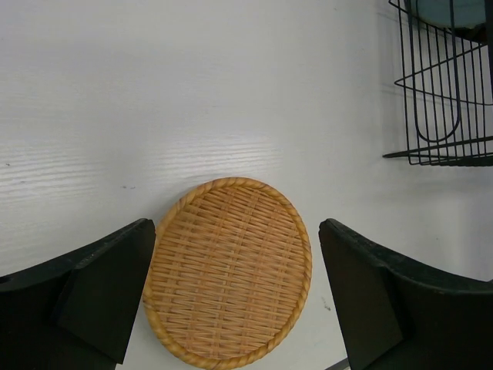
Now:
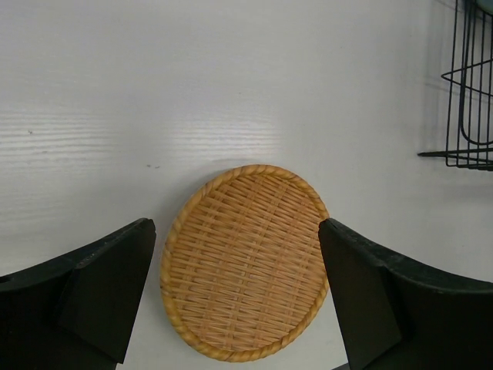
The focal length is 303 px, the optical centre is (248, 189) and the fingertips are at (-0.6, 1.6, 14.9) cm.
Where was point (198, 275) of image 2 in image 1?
[180, 287]
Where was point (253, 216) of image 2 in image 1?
[228, 226]
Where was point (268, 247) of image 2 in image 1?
[246, 255]
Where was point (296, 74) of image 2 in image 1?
[260, 91]
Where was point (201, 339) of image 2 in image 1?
[187, 350]
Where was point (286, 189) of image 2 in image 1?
[258, 198]
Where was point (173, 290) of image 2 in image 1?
[156, 304]
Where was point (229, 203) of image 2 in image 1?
[204, 215]
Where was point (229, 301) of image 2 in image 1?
[212, 311]
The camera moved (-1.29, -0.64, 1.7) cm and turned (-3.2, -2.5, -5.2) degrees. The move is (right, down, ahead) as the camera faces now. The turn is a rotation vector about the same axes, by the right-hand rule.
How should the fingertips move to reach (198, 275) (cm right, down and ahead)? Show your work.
Match in image 1: (180, 287)
Lens distortion: small
Without the rotation = (180, 287) rotated by (3.2, 2.5, 5.2) degrees = (187, 262)
Shift in y = 262 − 275 = -13 px
Pixels from centre = 262 − 189 = 73 px
Depth = (focal length × move down − pixels from centre × move ahead) ÷ shift = (303 × (-0.64) − 73 × 1.7) ÷ (-13) = (-193.92 − 124.1) ÷ (-13) = -318.02 ÷ (-13) = 24.5 cm
Right of the camera = (x − centre x) × depth ÷ focal length = (198 − 248) × 24.5 ÷ 303 = -4.0 cm
Down from the camera = (y − centre y) × depth ÷ focal length = (275 − 189) × 24.5 ÷ 303 = 7.0 cm
From the fingertips = (right, down, depth) − fingertips = (-4.0, 7.0, 24.5) − (-0.6, 1.6, 14.9) = (-3.4, 5.4, 9.6) cm
Between the fingers? no
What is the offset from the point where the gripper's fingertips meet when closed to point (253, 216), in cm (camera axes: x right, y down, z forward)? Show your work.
Match in image 1: (228, 226)
Lens distortion: small
Without the rotation = (228, 226) rotated by (3.2, 2.5, 5.2) degrees = (239, 208)
Shift in x = 239 − 253 = -14 px
Pixels from centre = 239 − 248 = -9 px
Depth = (focal length × move right − pixels from centre × move ahead) ÷ shift = (303 × (-1.29) − (-9) × 1.7) ÷ (-14) = (-390.87 − (-15.3)) ÷ (-14) = -375.57 ÷ (-14) = 26.8 cm
Right of the camera = (x − centre x) × depth ÷ focal length = (253 − 248) × 26.8 ÷ 303 = 0.4 cm
Down from the camera = (y − centre y) × depth ÷ focal length = (216 − 189) × 26.8 ÷ 303 = 2.4 cm
From the fingertips = (right, down, depth) − fingertips = (0.4, 2.4, 26.8) − (-0.6, 1.6, 14.9) = (1.0, 0.8, 11.9) cm
Between the fingers? no
